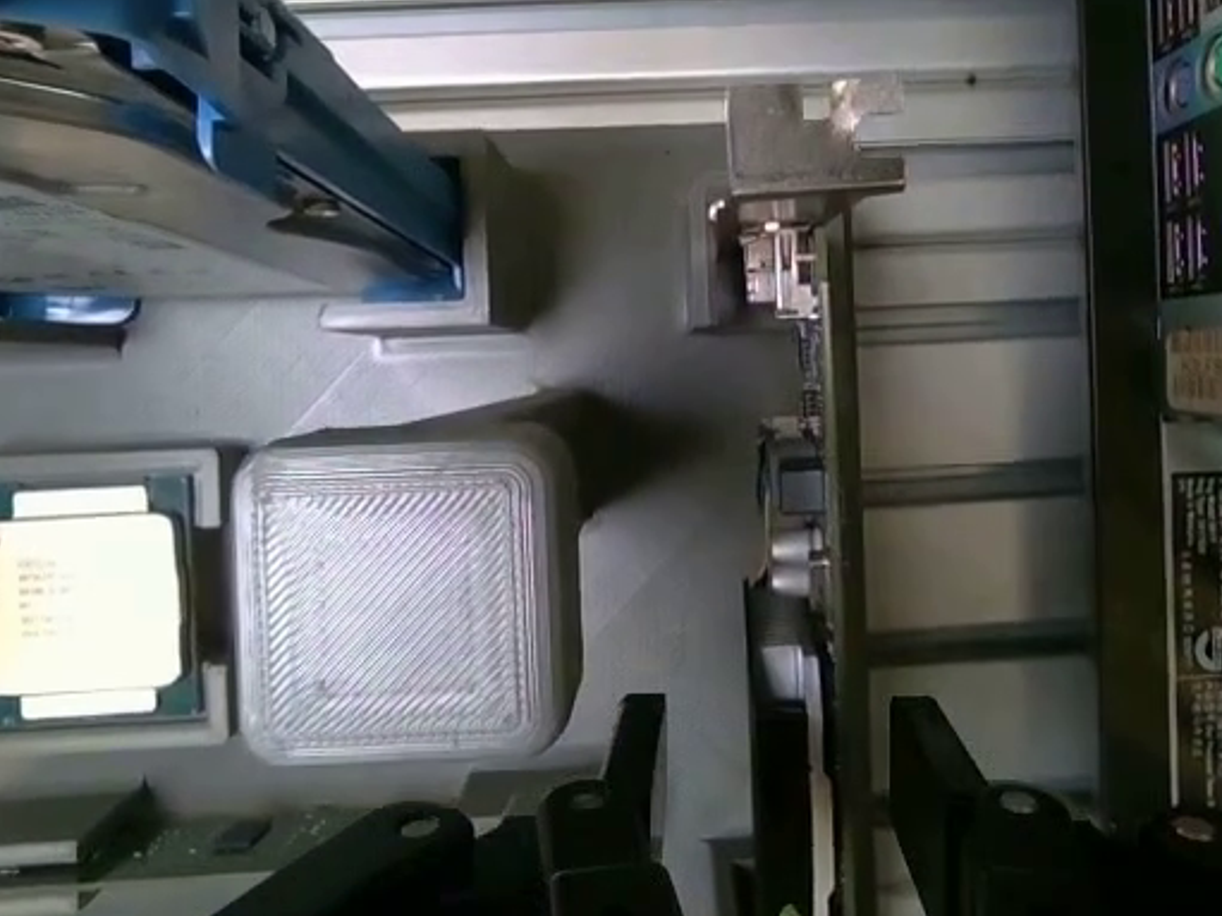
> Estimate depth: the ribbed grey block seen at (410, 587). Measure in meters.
0.079 m.
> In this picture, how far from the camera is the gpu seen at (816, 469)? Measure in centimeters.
14.9 cm.
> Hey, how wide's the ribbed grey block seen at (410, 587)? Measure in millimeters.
29 mm.
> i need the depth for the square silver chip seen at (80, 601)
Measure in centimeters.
19.8 cm.
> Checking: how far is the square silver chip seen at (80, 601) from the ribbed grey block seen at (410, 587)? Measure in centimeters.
16.4 cm.
